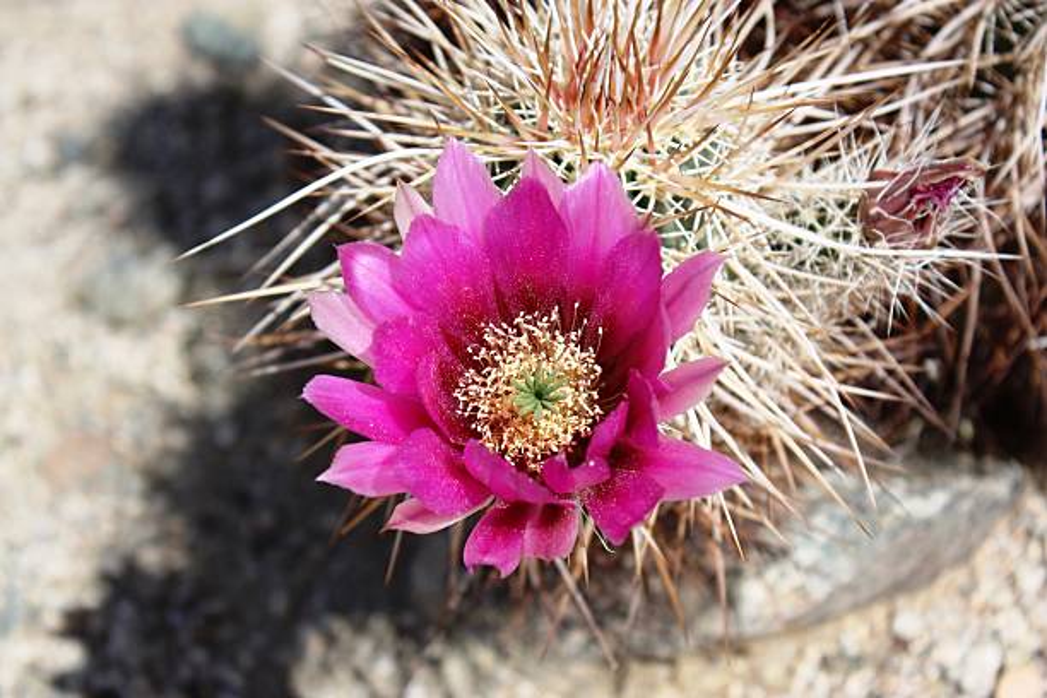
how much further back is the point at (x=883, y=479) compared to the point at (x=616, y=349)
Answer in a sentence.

Along the depth axis, the point at (x=883, y=479) lies beyond the point at (x=616, y=349) by 0.118 metres.

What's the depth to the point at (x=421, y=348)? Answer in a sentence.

The image puts the point at (x=421, y=348) at a depth of 0.284 metres.

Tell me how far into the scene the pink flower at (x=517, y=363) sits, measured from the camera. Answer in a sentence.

The estimated depth of the pink flower at (x=517, y=363) from the camera is 0.300 metres.

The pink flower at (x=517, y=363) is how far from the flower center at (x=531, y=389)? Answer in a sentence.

Measured point to point, the flower center at (x=531, y=389) and the pink flower at (x=517, y=363) are 0.005 metres apart.

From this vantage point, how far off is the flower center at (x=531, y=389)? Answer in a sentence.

The distance from the camera to the flower center at (x=531, y=389) comes out to 0.298 metres.

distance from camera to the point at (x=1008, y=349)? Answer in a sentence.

The z-distance from the camera to the point at (x=1008, y=349) is 0.402 metres.

